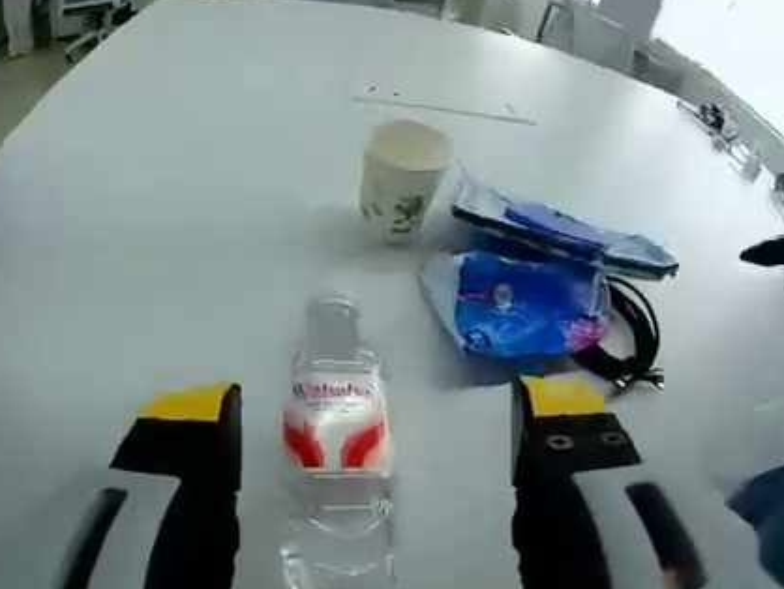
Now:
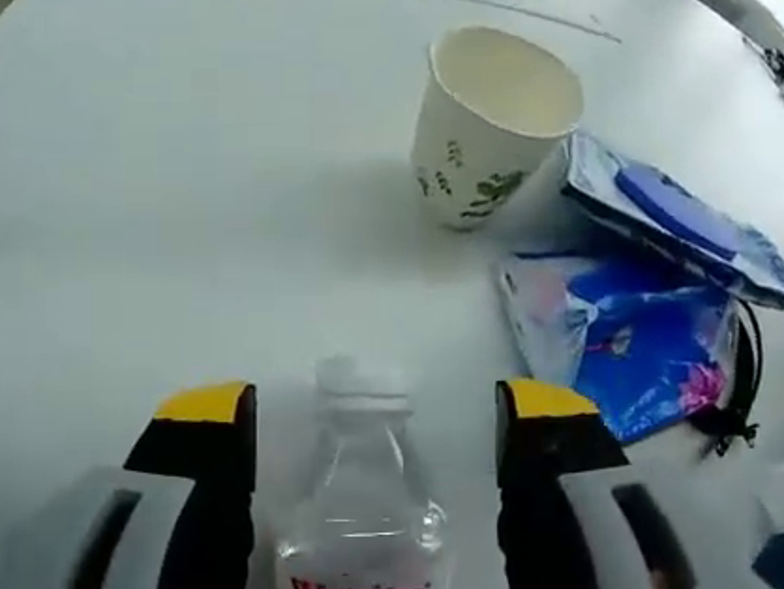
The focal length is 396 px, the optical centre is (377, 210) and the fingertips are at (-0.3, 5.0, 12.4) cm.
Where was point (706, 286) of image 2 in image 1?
[570, 262]
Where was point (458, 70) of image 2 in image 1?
[381, 144]
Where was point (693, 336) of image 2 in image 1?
[572, 300]
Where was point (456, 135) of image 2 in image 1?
[379, 179]
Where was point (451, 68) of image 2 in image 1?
[377, 144]
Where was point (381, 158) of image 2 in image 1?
[336, 204]
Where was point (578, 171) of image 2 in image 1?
[465, 201]
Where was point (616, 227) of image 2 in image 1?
[492, 232]
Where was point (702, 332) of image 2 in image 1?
[580, 297]
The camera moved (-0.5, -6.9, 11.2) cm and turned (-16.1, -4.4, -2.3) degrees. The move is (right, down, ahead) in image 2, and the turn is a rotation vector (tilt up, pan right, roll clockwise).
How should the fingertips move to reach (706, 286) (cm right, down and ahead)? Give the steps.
In image 1: (570, 262)
Lens distortion: too large to triangulate
Estimated depth ≈ 15.4 cm
Right of the camera ≈ 17.6 cm
Down from the camera ≈ 4.1 cm
From the fingertips = (right, down, depth) - fingertips = (17.6, 4.1, 15.4) - (-0.3, 5.0, 12.4) = (17.9, -0.9, 3.0) cm
Would the fingertips close on that exact spot? no
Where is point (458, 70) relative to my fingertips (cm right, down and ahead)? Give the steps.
In image 1: (381, 144)
Lens distortion: too large to triangulate
Estimated depth ≈ 16.3 cm
Right of the camera ≈ 3.6 cm
Down from the camera ≈ -6.1 cm
From the fingertips = (right, down, depth) - fingertips = (3.6, -6.1, 16.3) - (-0.3, 5.0, 12.4) = (3.9, -11.1, 3.9) cm
Would the fingertips close on that exact spot? no
